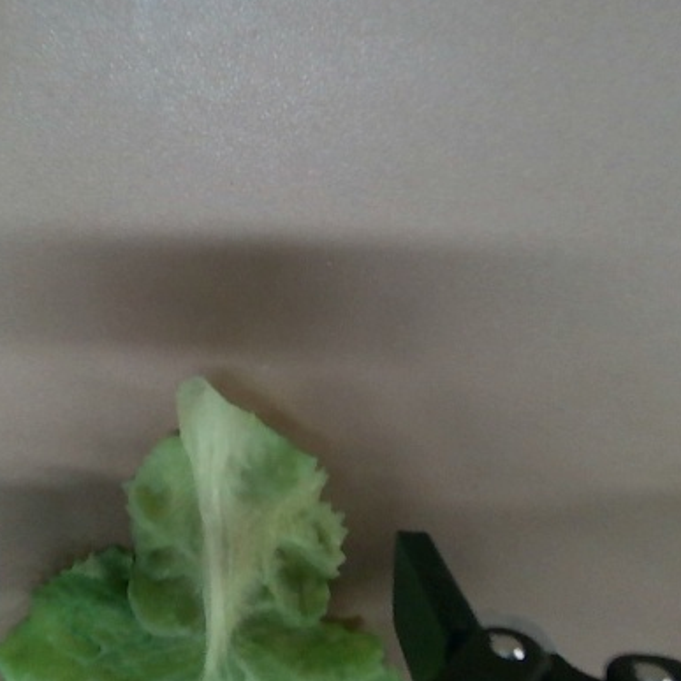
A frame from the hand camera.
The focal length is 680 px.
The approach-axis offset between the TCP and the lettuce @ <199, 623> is 2.2 centimetres.
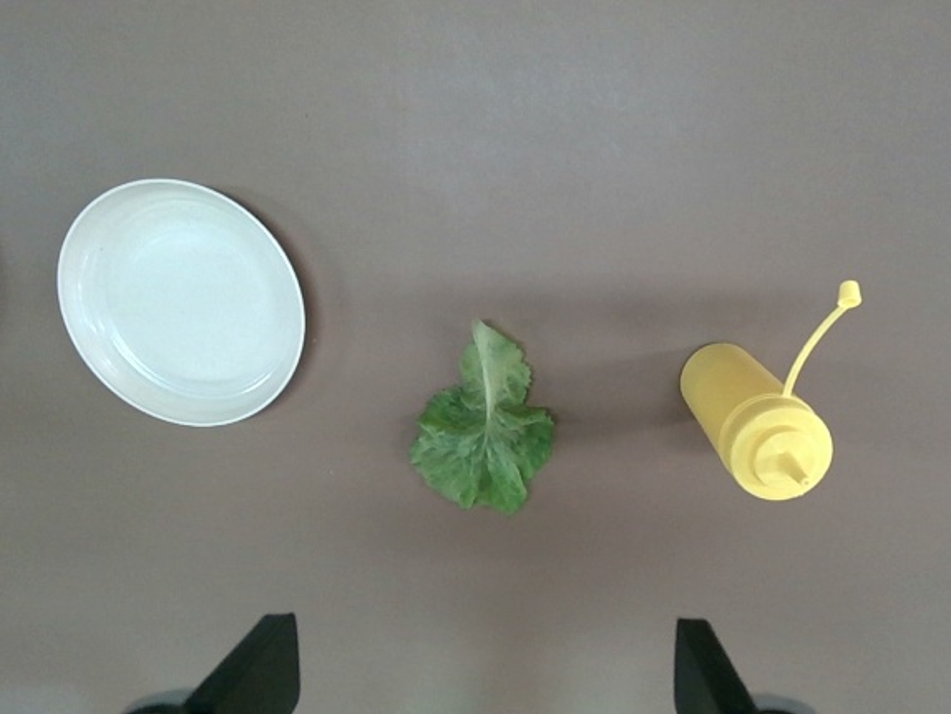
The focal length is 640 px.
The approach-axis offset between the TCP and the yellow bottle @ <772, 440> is 21.4 centimetres.
